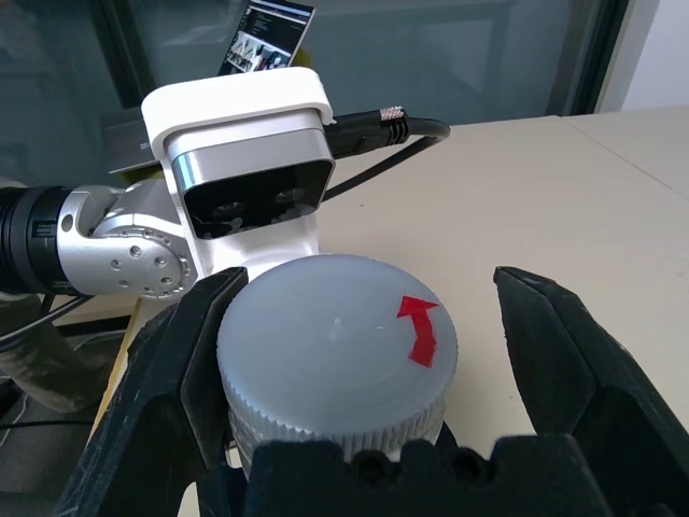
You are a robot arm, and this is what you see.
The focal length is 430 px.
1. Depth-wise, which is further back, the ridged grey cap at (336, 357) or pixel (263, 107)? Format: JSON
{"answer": "pixel (263, 107)"}
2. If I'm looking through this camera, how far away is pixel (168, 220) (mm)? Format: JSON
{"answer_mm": 175}
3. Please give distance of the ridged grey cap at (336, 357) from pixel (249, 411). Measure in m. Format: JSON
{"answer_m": 0.020}
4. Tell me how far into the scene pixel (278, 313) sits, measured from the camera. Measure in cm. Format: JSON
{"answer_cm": 9.5}
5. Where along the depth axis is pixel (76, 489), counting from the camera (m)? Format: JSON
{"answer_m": 0.061}
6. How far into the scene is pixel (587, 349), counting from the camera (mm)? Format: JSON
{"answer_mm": 81}
